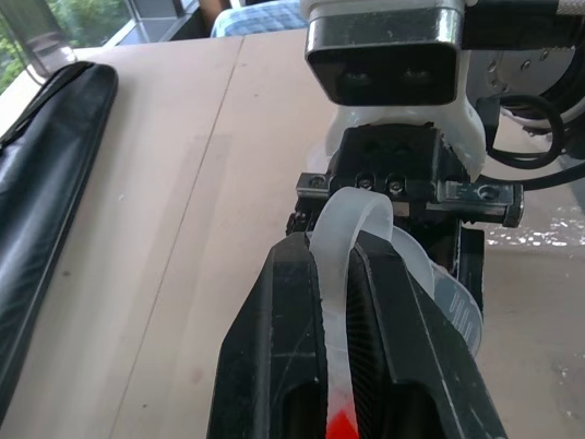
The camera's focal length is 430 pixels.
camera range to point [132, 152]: 0.453 m
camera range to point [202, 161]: 0.437 m
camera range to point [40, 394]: 0.276 m
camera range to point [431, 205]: 0.139 m
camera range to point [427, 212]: 0.139 m
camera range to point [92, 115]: 0.474 m
